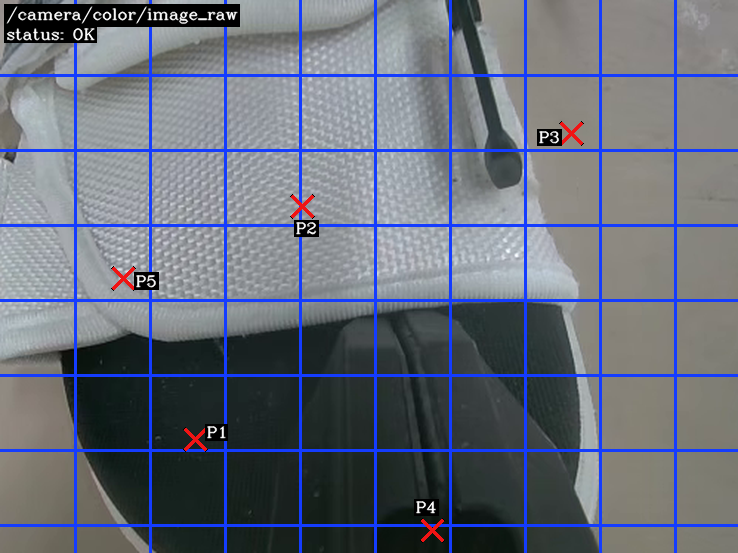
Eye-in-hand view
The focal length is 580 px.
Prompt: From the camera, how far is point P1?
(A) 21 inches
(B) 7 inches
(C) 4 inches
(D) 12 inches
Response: (C)

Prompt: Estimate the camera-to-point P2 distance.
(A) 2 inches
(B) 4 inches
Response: (B)

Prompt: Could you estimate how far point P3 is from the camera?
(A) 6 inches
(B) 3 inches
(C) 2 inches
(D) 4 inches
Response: (A)

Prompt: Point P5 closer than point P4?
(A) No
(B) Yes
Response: (A)

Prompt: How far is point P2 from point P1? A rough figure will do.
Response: 2 inches

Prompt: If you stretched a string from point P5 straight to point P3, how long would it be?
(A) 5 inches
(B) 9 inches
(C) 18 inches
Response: (A)

